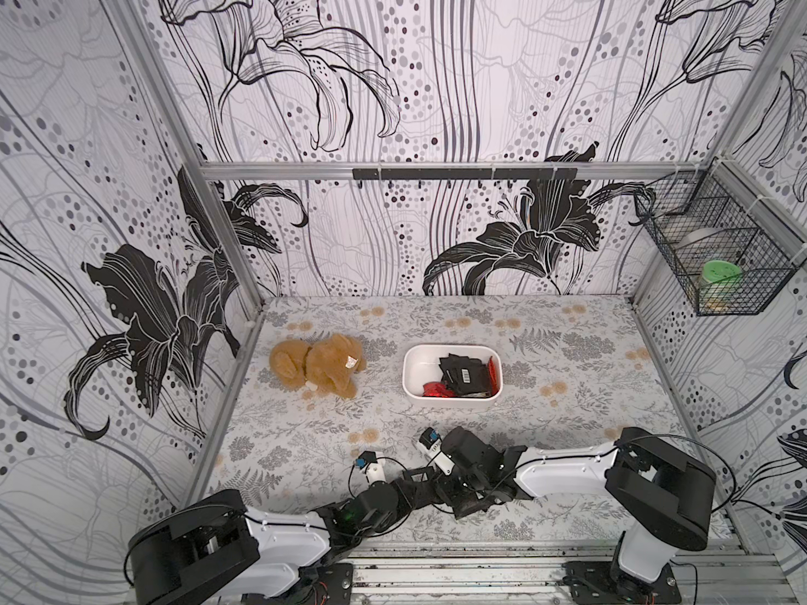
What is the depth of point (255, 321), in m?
1.24
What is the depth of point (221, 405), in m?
1.07
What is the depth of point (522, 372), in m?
1.07
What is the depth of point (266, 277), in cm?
120.7
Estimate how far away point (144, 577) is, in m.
0.43
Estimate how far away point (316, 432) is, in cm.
95.9
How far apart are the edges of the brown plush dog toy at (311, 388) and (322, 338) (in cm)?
13.3
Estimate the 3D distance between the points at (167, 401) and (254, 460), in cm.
22.5
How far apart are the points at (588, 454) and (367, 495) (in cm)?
36.4
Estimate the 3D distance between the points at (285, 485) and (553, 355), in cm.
74.8
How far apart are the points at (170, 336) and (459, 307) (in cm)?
75.0
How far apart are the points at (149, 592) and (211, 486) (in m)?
0.49
